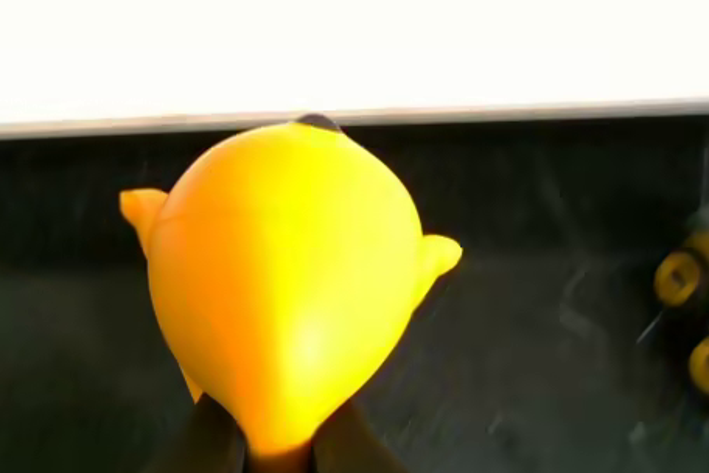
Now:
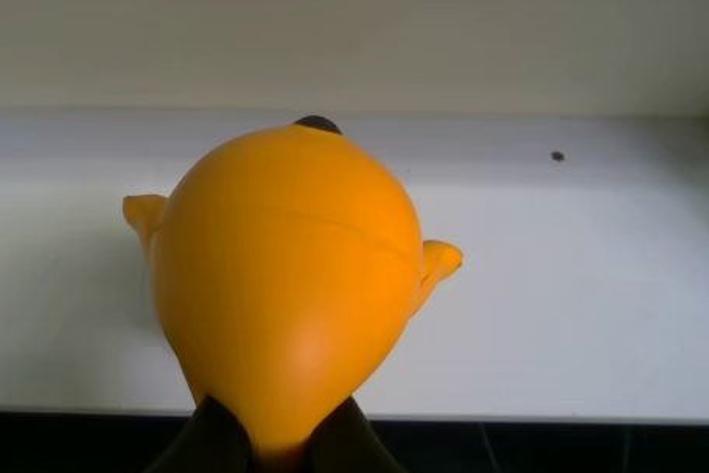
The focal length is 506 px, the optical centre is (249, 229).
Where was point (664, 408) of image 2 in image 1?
out of view
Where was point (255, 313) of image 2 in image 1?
moved
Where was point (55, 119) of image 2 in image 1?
out of view
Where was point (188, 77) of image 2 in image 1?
out of view
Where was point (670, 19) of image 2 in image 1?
out of view
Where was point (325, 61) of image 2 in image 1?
out of view
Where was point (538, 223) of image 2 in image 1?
out of view
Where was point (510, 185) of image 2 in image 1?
out of view
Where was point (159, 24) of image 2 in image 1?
out of view
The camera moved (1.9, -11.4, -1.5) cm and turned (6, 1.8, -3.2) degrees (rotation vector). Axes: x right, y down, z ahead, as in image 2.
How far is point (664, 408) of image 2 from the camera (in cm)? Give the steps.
Match in image 1: out of view, so can't triangulate
Estimated depth ≈ 23.5 cm
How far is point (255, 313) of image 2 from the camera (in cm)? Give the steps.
Match in image 1: it moved, so can't triangulate
Estimated depth ≈ 7.5 cm
